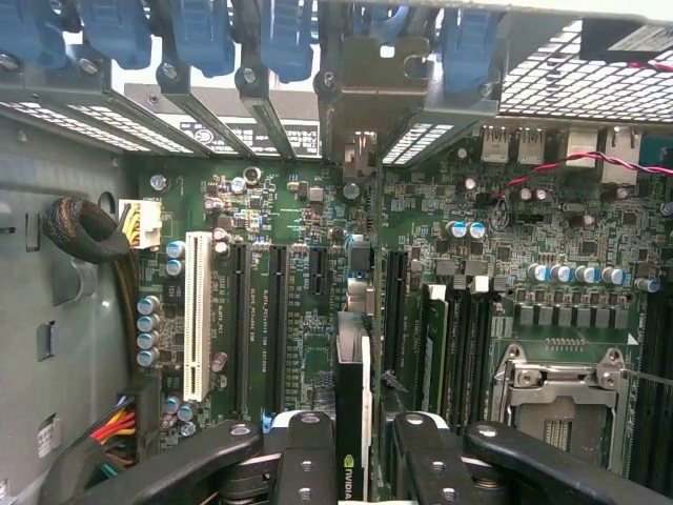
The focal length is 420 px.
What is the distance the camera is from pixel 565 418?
0.741ft

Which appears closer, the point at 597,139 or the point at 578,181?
the point at 597,139

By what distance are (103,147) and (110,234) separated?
0.141 feet

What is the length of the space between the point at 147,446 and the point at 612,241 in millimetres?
265

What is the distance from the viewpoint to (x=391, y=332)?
21.9 cm

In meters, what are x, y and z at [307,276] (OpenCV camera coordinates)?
(-0.015, 0.010, 0.219)

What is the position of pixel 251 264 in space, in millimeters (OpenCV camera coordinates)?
(-44, 4, 218)

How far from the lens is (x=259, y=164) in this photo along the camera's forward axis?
0.215 metres

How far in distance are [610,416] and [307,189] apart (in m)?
0.208

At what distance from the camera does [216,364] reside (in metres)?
0.216

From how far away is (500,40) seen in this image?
105mm

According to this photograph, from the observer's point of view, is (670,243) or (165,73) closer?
(165,73)

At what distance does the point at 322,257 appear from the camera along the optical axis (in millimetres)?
216

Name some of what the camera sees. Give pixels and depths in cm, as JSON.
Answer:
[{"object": "memory sticks", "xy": [431, 336], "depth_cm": 20.7}, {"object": "motherboard", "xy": [315, 209], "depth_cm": 21.7}]

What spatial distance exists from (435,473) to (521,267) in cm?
16.6

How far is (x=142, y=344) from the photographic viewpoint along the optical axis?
0.700ft

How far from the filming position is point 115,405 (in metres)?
0.212

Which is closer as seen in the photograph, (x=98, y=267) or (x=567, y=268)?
(x=98, y=267)
